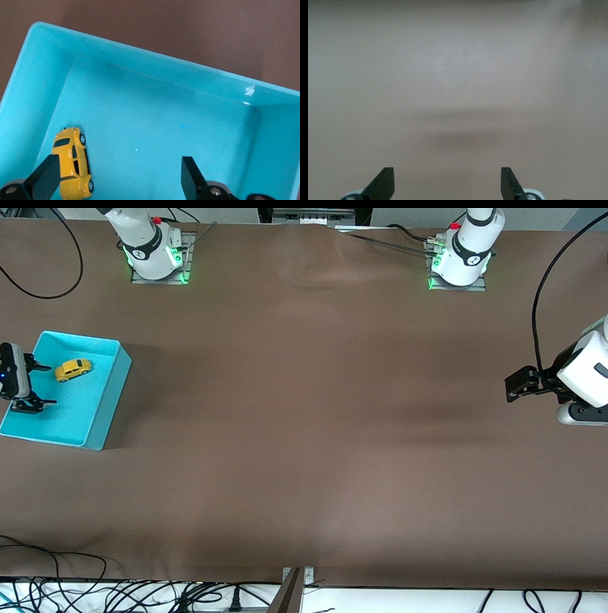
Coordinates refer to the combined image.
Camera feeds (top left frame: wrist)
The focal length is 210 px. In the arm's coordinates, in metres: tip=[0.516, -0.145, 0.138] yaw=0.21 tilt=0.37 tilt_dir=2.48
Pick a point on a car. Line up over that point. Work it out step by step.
Car: at (74, 163)
Spot straight below the gripper: (151, 141)
Offset right in the image ≈ -0.106 m
Offset up in the image ≈ -0.027 m
Image right, in the arm's axes = (cos(yaw), sin(yaw)) = (cos(0.21), sin(0.21)) = (0.978, 0.208)
Image up, in the arm's axes = (-sin(yaw), cos(yaw)) = (-0.208, 0.978)
Move = offset right × image right + offset up × image up = -0.106 × (0.978, 0.208) + (-0.027) × (-0.208, 0.978) = (-0.098, -0.048) m
Goal = tip + move = (0.516, -0.145) + (-0.098, -0.048) = (0.418, -0.193) m
Length of the move = √((-0.098)² + (-0.048)²) = 0.109 m
Already lined up (within 0.02 m)? 0.109 ≥ 0.02, so no
